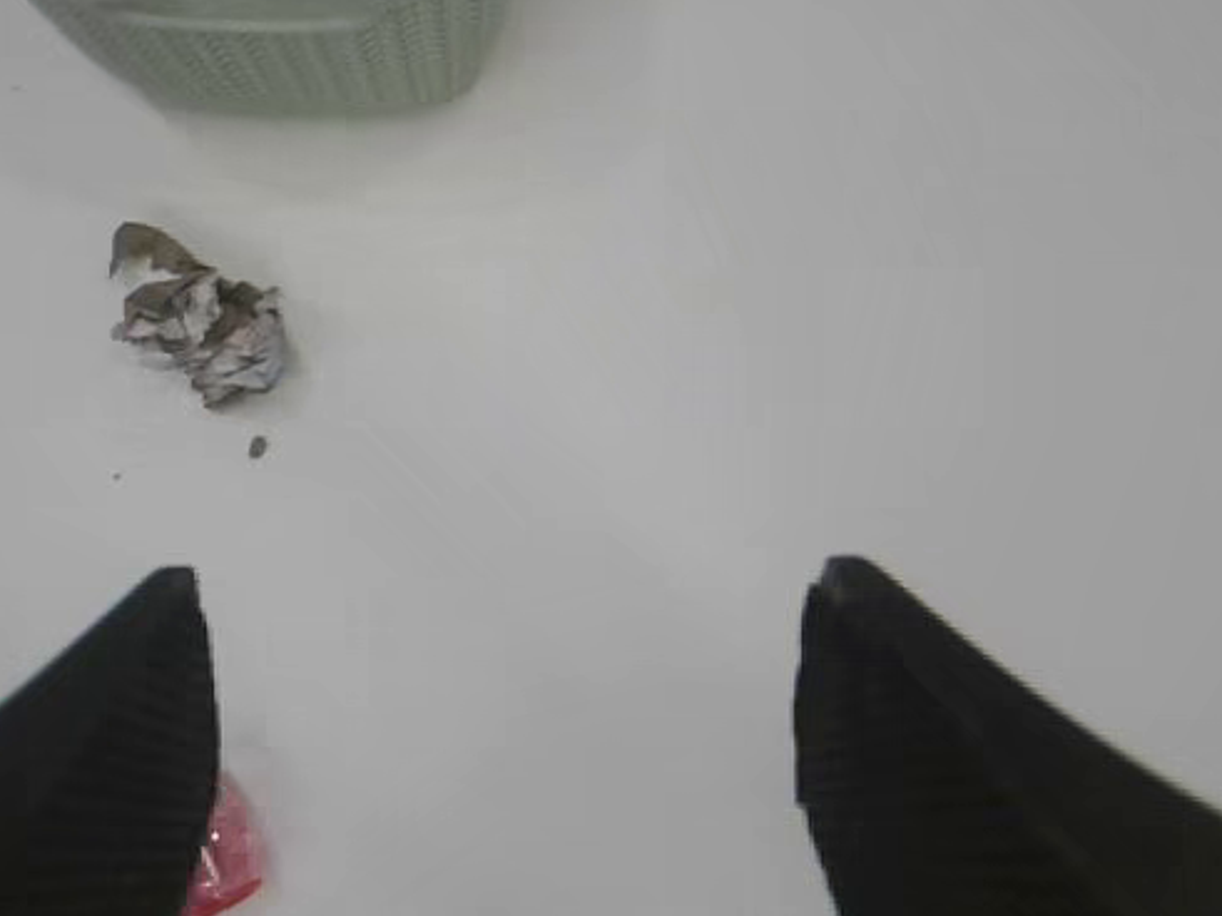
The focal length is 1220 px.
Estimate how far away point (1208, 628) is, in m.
0.34
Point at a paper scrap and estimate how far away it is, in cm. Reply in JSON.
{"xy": [200, 324], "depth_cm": 36.8}
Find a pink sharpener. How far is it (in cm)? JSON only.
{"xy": [220, 882], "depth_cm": 32.1}
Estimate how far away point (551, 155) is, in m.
0.40
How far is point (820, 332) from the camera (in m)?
0.38
